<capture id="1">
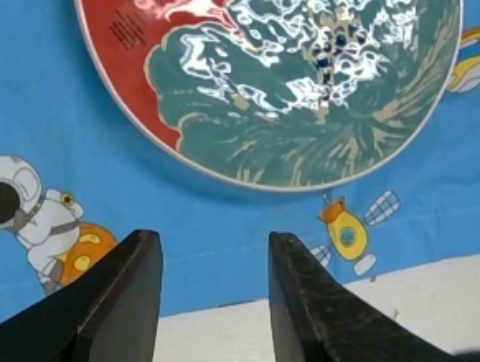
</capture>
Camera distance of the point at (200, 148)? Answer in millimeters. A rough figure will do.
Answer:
321
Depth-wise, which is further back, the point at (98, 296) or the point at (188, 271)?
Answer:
point at (188, 271)
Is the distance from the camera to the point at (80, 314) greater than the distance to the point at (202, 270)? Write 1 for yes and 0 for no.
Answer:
0
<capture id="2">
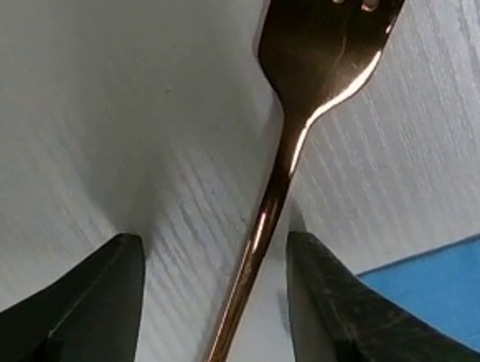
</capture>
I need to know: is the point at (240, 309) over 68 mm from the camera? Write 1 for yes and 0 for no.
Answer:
1
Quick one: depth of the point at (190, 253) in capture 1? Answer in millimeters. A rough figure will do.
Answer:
341
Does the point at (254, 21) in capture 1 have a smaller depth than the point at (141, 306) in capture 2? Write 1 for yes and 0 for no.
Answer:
0
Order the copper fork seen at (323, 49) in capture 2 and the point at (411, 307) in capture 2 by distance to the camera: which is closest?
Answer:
copper fork seen at (323, 49) in capture 2
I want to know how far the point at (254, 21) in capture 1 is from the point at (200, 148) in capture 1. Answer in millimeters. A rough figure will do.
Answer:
77
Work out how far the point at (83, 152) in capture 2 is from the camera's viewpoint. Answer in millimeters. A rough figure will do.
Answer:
139
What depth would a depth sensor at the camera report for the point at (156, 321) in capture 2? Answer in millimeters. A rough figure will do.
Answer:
164
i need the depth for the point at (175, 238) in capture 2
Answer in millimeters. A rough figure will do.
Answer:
150
